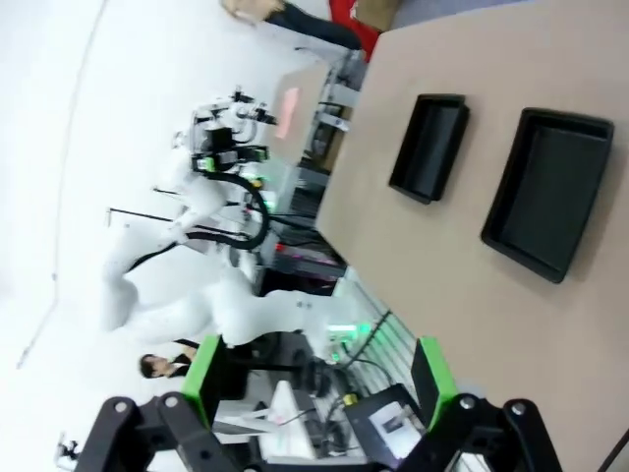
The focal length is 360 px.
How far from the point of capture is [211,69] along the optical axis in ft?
9.26

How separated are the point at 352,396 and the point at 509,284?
0.59 metres

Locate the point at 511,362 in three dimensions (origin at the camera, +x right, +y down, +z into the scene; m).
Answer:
(0.240, 0.143, 0.367)

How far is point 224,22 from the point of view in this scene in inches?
106.18

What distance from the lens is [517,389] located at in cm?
34.7

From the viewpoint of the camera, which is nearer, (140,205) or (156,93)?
(156,93)

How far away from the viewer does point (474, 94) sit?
50.6cm

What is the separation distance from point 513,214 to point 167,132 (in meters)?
3.06

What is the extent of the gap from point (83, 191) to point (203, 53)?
5.413 feet

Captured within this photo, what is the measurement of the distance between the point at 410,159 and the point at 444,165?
0.12 metres

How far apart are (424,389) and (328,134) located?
2.27 metres

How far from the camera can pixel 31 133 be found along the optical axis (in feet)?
7.41

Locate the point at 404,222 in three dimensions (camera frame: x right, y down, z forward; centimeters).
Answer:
(16.5, -4.2, 63.6)

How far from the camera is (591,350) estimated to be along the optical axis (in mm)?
274

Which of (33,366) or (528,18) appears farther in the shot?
(33,366)

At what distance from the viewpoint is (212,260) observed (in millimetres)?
3288

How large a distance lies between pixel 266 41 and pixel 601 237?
10.978ft

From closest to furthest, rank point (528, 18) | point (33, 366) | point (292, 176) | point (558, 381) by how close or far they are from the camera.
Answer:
point (558, 381) → point (528, 18) → point (292, 176) → point (33, 366)

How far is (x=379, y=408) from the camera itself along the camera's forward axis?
2.262 feet

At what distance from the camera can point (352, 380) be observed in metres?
0.91

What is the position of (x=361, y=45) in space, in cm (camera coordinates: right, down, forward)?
(42.1, -181.6, 283.8)

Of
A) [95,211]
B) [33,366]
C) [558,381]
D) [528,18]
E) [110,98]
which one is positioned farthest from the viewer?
[95,211]

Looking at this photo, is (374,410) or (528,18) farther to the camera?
(374,410)
